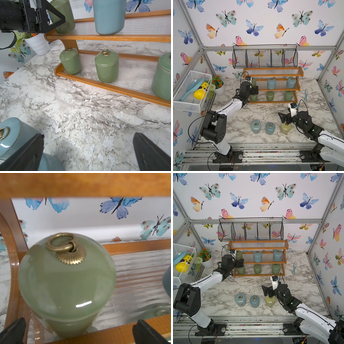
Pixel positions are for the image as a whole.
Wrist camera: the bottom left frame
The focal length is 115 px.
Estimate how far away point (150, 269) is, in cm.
39.0
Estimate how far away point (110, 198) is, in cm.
33.6
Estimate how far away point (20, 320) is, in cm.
8.9
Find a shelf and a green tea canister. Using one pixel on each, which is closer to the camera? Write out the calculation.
Shelf: at (72, 176), depth: about 3.6 cm
Green tea canister: at (67, 282), depth: about 7.4 cm
Depths: 3.6 < 7.4
Answer: shelf
